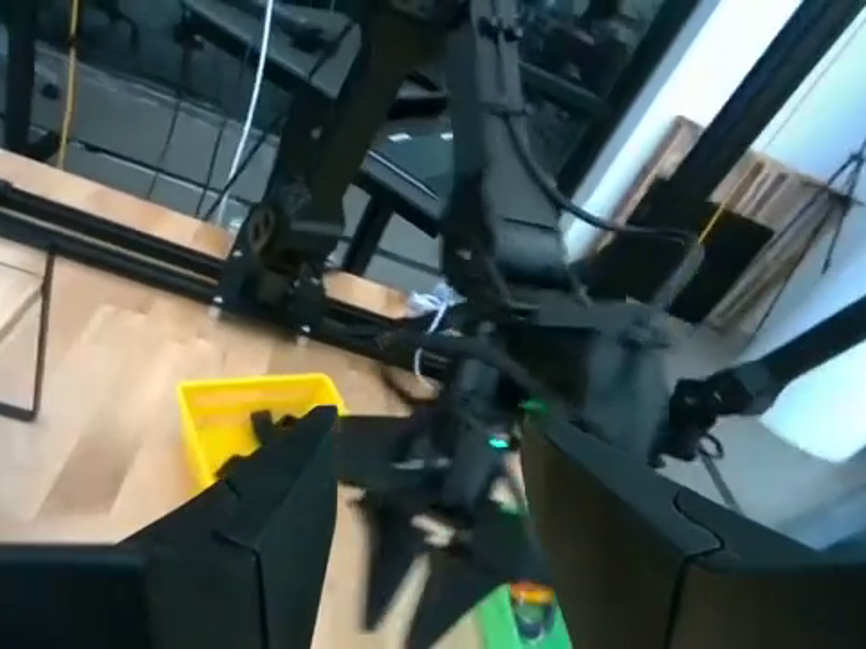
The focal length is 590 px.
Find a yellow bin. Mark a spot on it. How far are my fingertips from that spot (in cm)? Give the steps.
Where the fingertips would meet: at (425, 432), depth ≈ 11.0 cm
Yellow bin: at (219, 413), depth ≈ 53.2 cm
Ahead = object depth - fingertip depth = 53.2 - 11.0 = 42.2 cm
Right of the fingertips ≈ -14.9 cm
Down from the fingertips ≈ 5.7 cm
Straight-line distance = √(ahead² + right² + down²) = √(42.2² + (-14.9)² + 5.7²) = 45.1 cm
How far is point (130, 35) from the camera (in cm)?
262.5
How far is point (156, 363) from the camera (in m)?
0.584
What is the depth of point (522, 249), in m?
0.332
